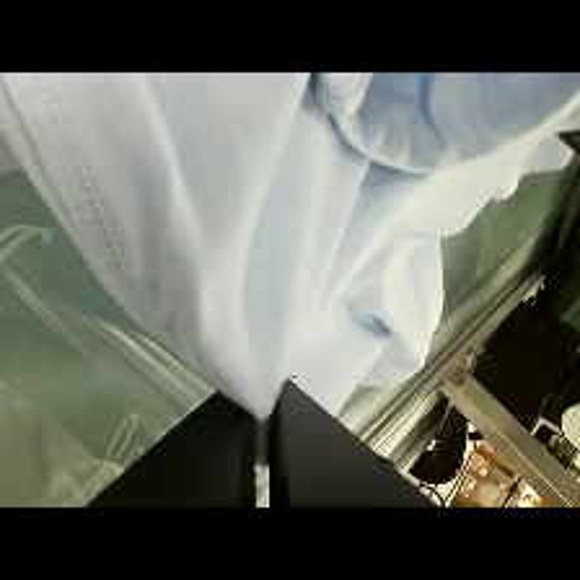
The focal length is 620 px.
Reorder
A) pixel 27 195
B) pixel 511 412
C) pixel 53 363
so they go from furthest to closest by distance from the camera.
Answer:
pixel 511 412 → pixel 53 363 → pixel 27 195

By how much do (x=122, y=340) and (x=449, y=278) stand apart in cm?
30.0

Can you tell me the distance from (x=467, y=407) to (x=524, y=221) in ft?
0.55

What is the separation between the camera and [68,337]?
183 millimetres

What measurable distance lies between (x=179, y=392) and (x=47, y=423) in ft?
0.20

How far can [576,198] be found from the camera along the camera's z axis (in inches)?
23.53

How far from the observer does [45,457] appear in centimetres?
20.2

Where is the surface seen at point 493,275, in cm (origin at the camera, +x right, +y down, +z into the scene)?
(19.1, -2.1, 53.2)

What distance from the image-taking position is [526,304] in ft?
2.04

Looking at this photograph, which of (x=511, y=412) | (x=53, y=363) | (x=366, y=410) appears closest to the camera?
(x=53, y=363)

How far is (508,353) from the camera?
0.59 m

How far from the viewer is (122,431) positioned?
0.23m

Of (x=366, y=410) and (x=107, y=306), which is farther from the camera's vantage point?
(x=366, y=410)

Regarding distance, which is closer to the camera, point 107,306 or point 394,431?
point 107,306

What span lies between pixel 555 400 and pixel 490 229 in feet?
0.64

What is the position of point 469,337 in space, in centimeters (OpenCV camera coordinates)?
(17.9, 3.4, 55.9)

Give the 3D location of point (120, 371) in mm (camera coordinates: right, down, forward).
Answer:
(-50, 24, 209)

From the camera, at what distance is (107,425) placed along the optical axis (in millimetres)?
219

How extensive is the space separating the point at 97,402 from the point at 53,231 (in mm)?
71

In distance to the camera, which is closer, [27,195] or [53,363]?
[27,195]

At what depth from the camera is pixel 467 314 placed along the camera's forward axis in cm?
53.0

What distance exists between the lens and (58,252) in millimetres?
164
